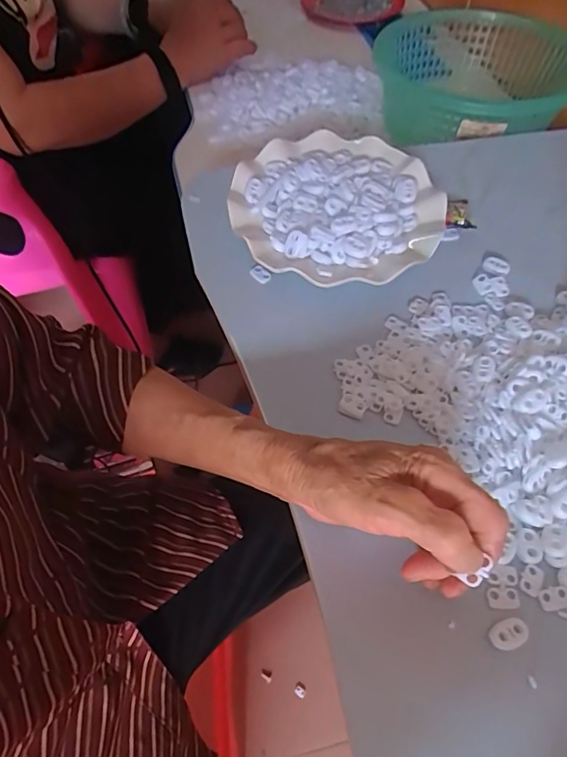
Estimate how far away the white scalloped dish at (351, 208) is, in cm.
41.9
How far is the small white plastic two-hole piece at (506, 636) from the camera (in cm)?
27.8
